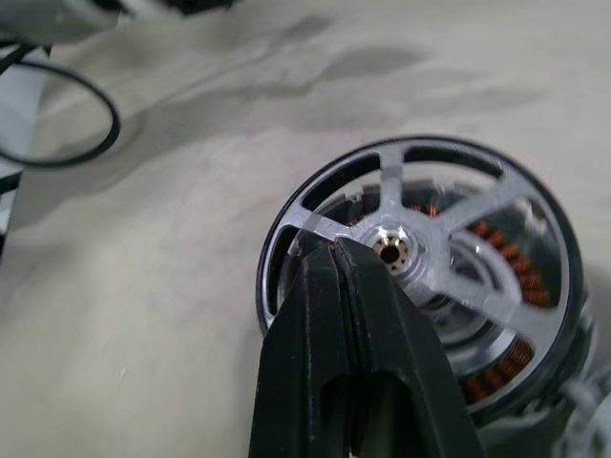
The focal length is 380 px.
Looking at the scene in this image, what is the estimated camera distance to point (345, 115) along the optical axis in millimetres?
226

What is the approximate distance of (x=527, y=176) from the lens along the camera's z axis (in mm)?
107

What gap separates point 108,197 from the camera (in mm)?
232

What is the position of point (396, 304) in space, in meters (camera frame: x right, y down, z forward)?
(0.017, 0.014, 0.068)

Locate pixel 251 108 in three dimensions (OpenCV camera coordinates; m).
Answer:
(-0.032, -0.081, 0.256)

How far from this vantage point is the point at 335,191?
0.122 metres

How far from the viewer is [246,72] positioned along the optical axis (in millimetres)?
284

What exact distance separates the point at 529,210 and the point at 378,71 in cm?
17.6

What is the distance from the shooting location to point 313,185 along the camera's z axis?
126mm

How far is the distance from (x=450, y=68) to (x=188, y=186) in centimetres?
17.6

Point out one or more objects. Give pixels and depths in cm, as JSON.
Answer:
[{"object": "spoked rotor", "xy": [430, 238], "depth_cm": 10.3}]

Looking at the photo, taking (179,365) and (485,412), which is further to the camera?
(179,365)

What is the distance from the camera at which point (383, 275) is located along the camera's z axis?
0.074m

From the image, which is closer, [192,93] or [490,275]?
[490,275]

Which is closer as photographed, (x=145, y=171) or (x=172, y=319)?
(x=172, y=319)

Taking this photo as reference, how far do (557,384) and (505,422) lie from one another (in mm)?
15

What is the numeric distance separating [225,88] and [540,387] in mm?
262

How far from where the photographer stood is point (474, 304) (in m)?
0.094
